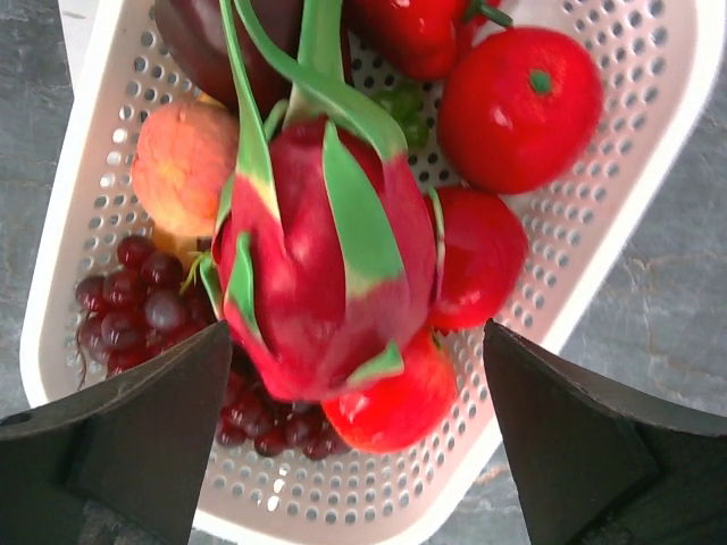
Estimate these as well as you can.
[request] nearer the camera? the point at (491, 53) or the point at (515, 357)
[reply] point at (515, 357)
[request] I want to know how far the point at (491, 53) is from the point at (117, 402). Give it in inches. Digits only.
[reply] 7.9
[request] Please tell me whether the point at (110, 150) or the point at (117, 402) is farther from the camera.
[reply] point at (110, 150)
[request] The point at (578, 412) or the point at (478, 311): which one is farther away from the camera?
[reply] point at (478, 311)
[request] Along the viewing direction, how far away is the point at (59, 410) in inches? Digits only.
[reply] 3.2
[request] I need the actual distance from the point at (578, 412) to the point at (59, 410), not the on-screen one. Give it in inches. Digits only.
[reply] 3.9
